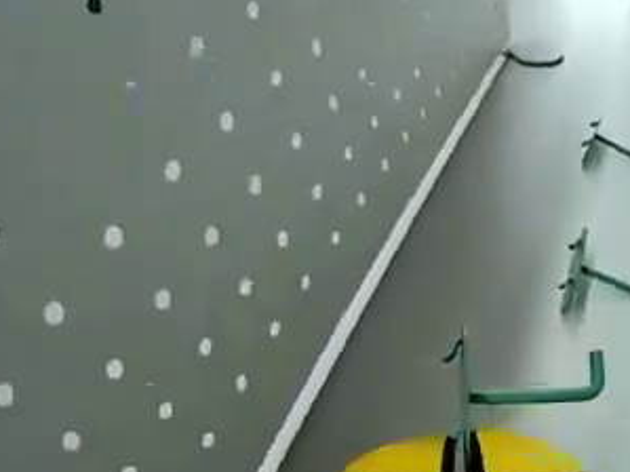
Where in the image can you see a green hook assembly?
[527, 395]

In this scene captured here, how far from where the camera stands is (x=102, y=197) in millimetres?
106

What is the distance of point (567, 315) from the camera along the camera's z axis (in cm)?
18.5

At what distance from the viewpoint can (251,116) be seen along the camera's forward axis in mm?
145

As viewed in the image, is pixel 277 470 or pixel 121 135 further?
pixel 277 470

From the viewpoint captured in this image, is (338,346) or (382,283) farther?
(382,283)

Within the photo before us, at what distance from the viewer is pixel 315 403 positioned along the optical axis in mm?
202

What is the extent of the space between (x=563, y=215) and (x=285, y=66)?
17.7 centimetres

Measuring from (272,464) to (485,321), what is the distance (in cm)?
12.2

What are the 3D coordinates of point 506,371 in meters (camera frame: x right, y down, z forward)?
(0.082, 0.062, 0.178)

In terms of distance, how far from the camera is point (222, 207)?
0.143m

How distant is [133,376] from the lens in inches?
4.80

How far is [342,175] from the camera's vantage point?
0.197 m

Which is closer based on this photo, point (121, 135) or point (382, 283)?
point (121, 135)

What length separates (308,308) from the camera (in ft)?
0.638

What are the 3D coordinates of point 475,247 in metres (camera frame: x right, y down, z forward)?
(0.087, 0.007, 0.233)

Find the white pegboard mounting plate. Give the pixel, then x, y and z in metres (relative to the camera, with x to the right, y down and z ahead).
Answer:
[131,133], at (-0.050, -0.026, 0.110)

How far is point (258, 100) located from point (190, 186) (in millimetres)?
38

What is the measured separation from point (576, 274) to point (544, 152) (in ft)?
0.375
